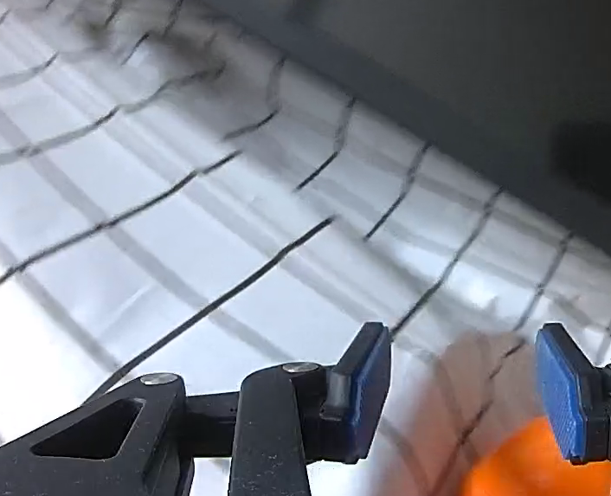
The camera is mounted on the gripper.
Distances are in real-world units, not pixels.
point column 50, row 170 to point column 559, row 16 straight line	21 cm
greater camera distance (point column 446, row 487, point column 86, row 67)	point column 86, row 67
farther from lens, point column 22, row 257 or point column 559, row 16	point column 559, row 16
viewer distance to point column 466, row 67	26 cm
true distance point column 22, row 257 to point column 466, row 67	19 cm
